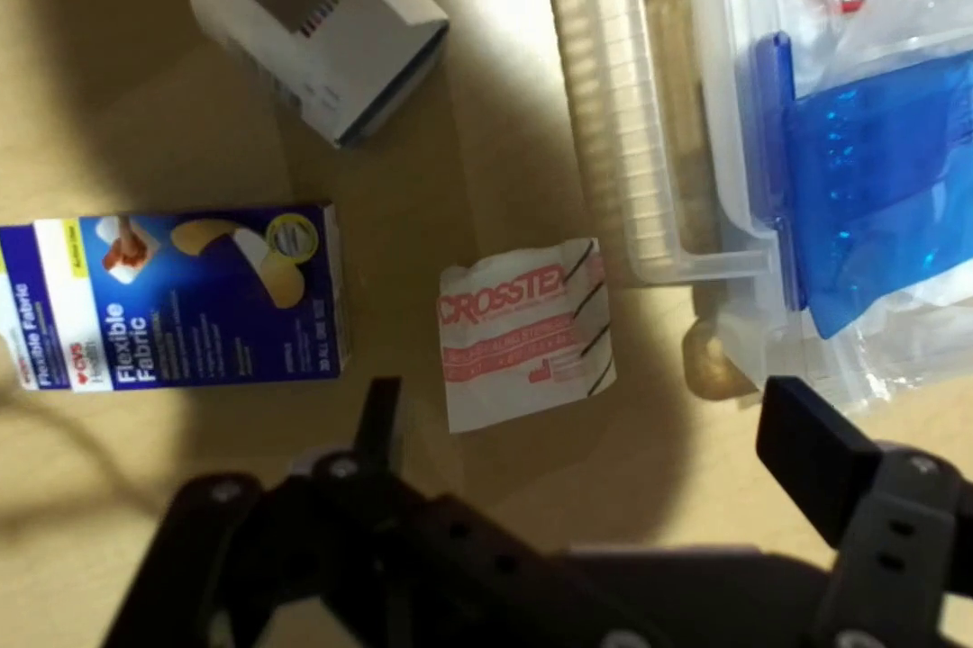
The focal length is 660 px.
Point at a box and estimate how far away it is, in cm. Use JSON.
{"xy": [179, 300], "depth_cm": 25.7}
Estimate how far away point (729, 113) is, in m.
0.249
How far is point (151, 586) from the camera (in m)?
0.087
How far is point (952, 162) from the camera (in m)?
0.266
